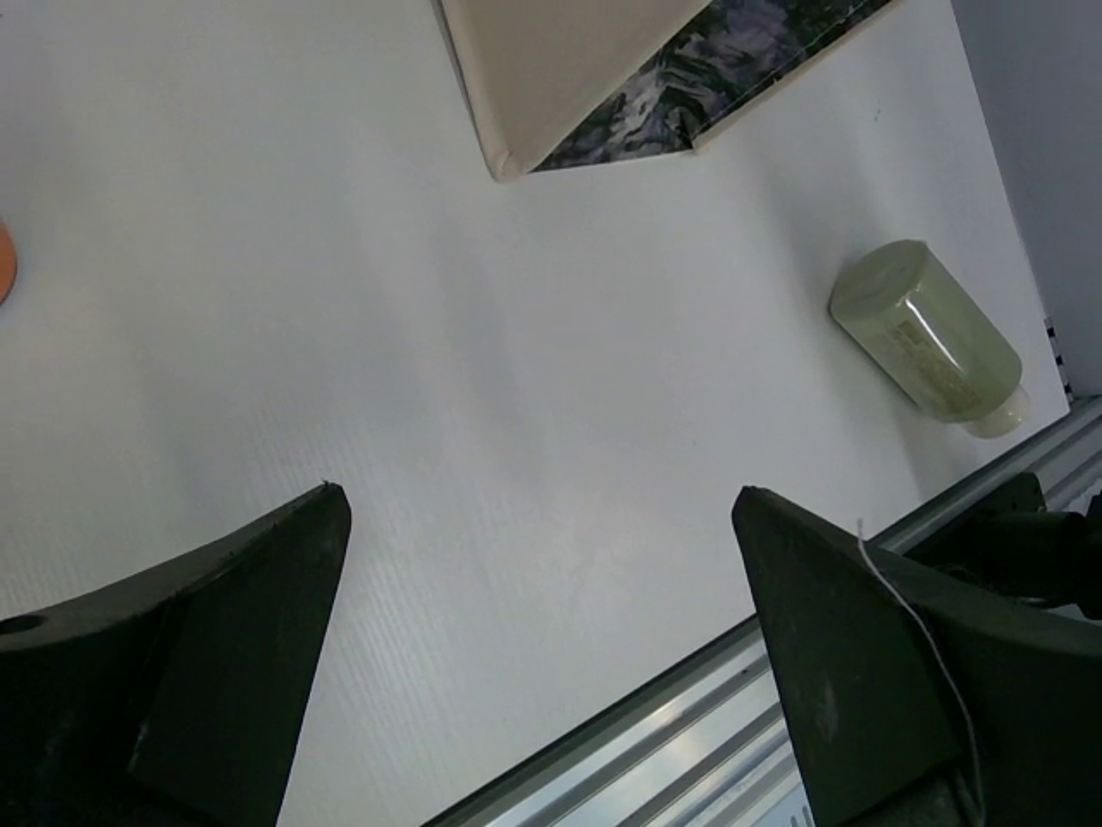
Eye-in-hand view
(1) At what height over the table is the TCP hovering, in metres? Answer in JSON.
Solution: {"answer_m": 0.16}
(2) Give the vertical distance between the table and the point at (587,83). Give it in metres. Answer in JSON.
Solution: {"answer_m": 0.07}
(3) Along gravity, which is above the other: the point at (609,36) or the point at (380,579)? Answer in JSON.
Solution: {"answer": "point at (609,36)"}
